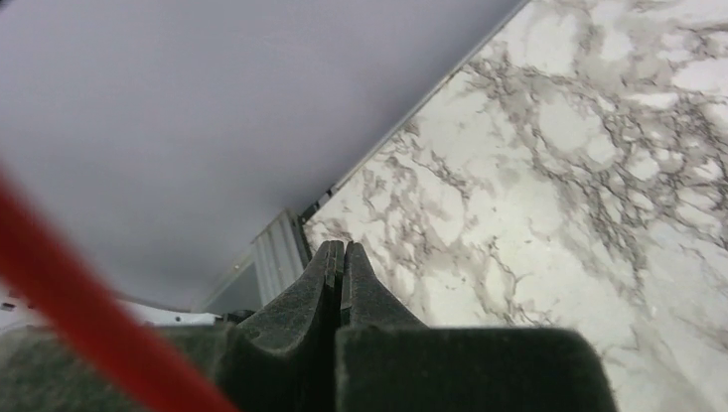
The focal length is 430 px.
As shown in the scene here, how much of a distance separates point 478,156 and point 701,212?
8.91 inches

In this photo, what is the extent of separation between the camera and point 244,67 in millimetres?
562

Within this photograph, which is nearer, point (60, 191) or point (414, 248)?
point (414, 248)

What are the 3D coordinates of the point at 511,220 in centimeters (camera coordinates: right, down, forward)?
(15.1, 1.5, 44.1)

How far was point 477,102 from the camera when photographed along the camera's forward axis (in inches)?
21.57

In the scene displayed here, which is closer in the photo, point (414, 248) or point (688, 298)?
point (688, 298)

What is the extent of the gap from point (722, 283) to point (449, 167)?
0.29 meters

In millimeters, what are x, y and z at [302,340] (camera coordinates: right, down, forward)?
(-10, 21, 67)

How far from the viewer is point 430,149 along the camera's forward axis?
56.8 centimetres

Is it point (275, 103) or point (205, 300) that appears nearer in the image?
point (275, 103)

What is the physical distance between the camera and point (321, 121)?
64.6 cm

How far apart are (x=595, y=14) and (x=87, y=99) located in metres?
0.62

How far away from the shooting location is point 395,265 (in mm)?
519

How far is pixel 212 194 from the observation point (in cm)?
66.7

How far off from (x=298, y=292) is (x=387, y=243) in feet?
1.47

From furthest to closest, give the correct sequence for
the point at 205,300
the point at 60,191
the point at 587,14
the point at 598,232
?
the point at 205,300
the point at 60,191
the point at 587,14
the point at 598,232

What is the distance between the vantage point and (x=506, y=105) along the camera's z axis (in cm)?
51.4

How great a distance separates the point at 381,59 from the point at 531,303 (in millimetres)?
393

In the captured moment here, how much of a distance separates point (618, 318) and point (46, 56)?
25.27 inches

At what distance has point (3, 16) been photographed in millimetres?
452

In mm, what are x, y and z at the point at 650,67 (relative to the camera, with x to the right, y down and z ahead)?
(278, -135, 414)

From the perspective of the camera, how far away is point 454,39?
628 mm

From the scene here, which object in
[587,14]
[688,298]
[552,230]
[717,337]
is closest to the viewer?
[717,337]
